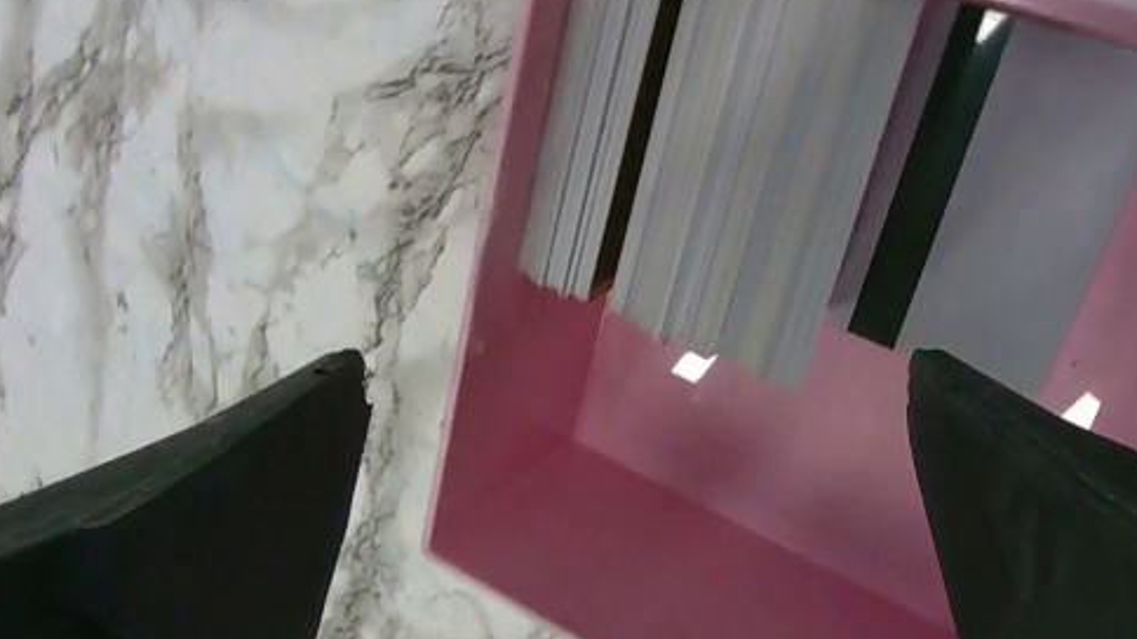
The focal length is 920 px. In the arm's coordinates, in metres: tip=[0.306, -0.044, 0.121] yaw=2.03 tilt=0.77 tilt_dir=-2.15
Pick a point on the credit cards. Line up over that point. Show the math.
Credit cards: pixel (734, 142)
Going straight down, the gripper lands at: (743, 301)
Gap right in the picture ≈ -0.001 m
Gap up in the picture ≈ 0.033 m
Picture right, in the arm's axes = (cos(yaw), sin(yaw)) = (cos(2.03), sin(2.03)) = (-0.443, 0.896)
Picture up, in the arm's axes = (-sin(yaw), cos(yaw)) = (-0.896, -0.443)
Move = gap right × picture right + gap up × picture up = -0.001 × (-0.443, 0.896) + 0.033 × (-0.896, -0.443) = (-0.029, -0.016) m
Target = tip + move = (0.306, -0.044) + (-0.029, -0.016) = (0.277, -0.060) m
Length of the move = √((-0.029)² + (-0.016)²) = 0.033 m
Lined up before moving (within 0.02 m)? 0.033 ≥ 0.02, so no
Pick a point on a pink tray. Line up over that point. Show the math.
Pink tray: pixel (687, 586)
Going straight down, the gripper lands at: (743, 301)
Gap right in the picture ≈ -0.024 m
Gap up in the picture ≈ -0.084 m
Picture right, in the arm's axes = (cos(yaw), sin(yaw)) = (cos(2.03), sin(2.03)) = (-0.443, 0.896)
Picture up, in the arm's axes = (-sin(yaw), cos(yaw)) = (-0.896, -0.443)
Move = gap right × picture right + gap up × picture up = -0.024 × (-0.443, 0.896) + (-0.084) × (-0.896, -0.443) = (0.086, 0.016) m
Target = tip + move = (0.306, -0.044) + (0.086, 0.016) = (0.392, -0.028) m
Length of the move = √(0.086² + 0.016²) = 0.087 m
Lined up before moving (within 0.02 m)? 0.087 ≥ 0.02, so no
